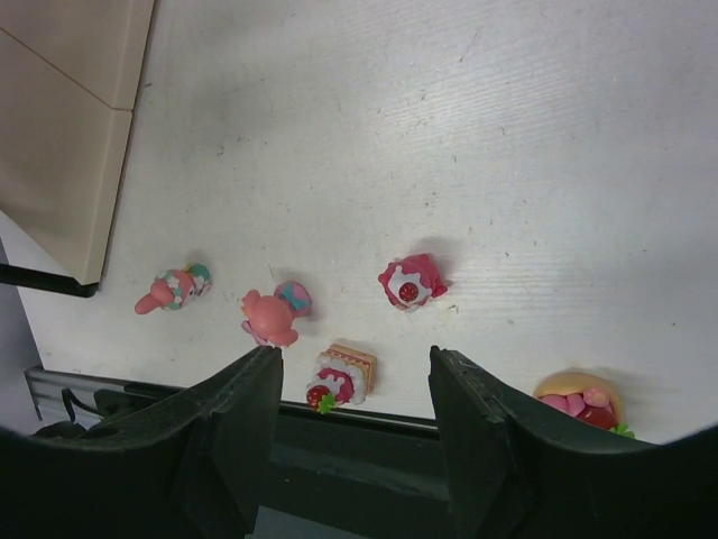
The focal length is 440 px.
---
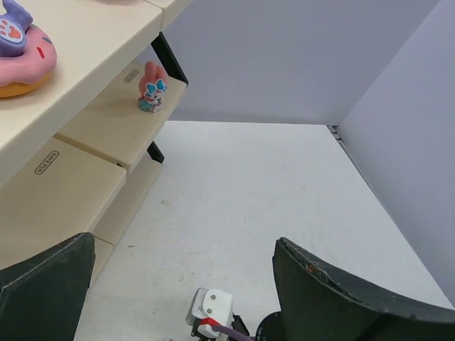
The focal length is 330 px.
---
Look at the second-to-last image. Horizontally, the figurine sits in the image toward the left.
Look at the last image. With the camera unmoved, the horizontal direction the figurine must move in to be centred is right.
